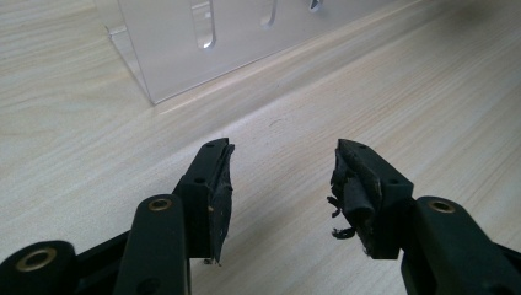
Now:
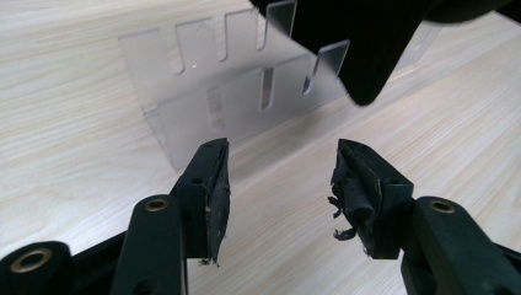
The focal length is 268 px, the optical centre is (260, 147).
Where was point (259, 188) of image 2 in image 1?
[254, 125]
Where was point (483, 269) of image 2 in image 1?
on the gripper
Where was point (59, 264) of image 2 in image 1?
on the gripper
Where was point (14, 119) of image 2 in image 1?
out of view
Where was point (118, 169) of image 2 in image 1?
[77, 99]
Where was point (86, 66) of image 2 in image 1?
out of view
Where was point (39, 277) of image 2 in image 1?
on the gripper
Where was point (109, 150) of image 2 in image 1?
[65, 77]
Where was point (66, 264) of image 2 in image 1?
on the gripper
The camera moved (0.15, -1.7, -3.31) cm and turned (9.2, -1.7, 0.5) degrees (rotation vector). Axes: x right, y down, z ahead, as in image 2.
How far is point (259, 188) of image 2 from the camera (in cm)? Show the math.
Match in image 1: (254, 125)
Lens distortion: small
Corrected for the turn = (254, 125) rotated by (-9.2, 1.7, -0.5) degrees = (262, 168)
Shift in y = 168 - 188 = -20 px
Pixels from centre = 168 - 147 = 21 px
Depth = (focal length * move down - pixels from centre * move ahead) / shift = (268 * (-1.7) - 21 * (-3.31)) / (-20) = (-455.6 - (-69.51)) / (-20) = -386.09 / (-20) = 19.3 cm
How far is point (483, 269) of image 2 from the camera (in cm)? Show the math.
Match in image 1: it moves with the camera, so can't triangulate
Depth ~ 5.0 cm
